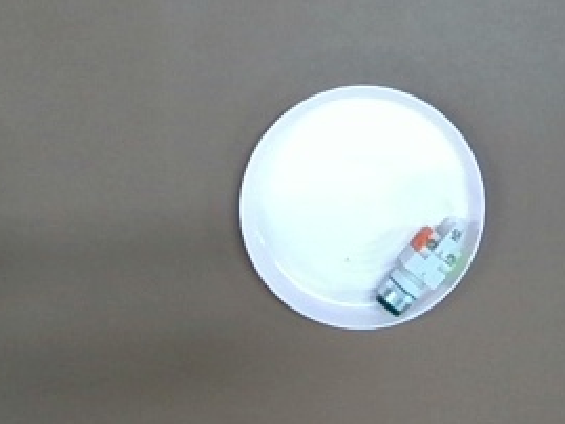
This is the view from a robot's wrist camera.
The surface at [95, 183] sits 631 mm from the camera.
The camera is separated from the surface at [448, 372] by 639 mm.
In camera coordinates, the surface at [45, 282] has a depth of 641 mm.
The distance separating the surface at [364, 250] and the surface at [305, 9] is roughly 188 mm.
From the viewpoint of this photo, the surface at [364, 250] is 626 mm away.
